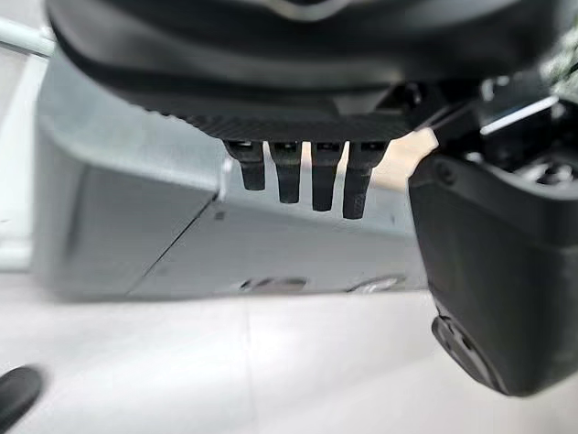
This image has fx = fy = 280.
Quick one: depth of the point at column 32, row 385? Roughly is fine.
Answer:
42 centimetres
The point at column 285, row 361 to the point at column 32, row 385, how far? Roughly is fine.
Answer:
47 centimetres
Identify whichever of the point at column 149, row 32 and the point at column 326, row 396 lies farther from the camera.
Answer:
The point at column 326, row 396
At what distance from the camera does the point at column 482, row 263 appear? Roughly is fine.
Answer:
6 centimetres
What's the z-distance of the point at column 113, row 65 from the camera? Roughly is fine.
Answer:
5 centimetres
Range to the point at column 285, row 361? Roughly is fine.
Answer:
68 centimetres
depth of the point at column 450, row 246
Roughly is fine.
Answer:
7 centimetres
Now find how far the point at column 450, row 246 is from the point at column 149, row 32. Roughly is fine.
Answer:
8 centimetres
